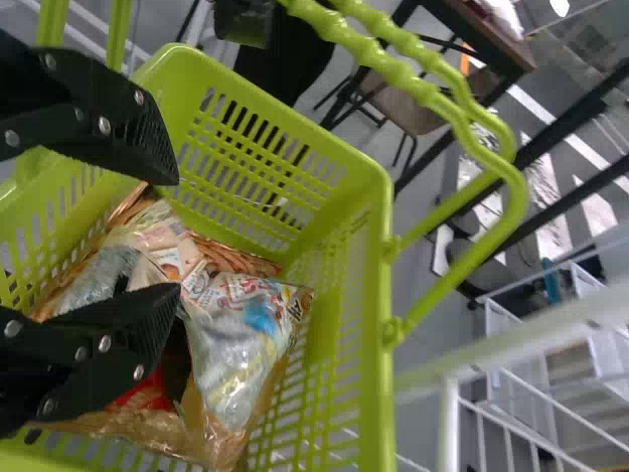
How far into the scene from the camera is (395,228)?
6.360 ft

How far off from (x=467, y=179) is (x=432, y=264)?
2.877ft

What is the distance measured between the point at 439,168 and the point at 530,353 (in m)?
2.42

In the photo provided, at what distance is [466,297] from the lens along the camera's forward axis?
76.39 inches

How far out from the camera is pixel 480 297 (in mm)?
1884

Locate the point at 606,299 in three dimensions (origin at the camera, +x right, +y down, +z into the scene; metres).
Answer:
(0.140, 0.030, 0.187)

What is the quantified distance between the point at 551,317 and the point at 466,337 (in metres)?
1.72

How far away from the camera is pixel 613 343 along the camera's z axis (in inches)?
54.11

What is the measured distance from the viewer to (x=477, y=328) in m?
1.84

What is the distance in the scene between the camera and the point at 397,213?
201.4cm

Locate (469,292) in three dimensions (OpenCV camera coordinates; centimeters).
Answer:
(75.9, 27.7, 193.5)

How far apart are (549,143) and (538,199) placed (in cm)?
154.6

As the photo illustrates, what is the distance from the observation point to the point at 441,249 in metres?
2.02

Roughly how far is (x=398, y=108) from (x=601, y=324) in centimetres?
164.1

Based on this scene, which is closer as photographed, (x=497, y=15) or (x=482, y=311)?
(x=497, y=15)

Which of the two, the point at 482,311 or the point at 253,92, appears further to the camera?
the point at 482,311

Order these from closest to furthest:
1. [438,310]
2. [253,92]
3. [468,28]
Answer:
[253,92]
[468,28]
[438,310]

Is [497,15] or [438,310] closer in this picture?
[497,15]

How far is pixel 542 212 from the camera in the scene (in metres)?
1.72

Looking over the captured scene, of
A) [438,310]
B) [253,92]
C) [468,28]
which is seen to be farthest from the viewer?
[438,310]

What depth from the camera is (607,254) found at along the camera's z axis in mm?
1930

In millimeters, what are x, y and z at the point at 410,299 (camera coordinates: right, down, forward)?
(422, 280, 1750)

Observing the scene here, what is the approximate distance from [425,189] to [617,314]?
2166 mm
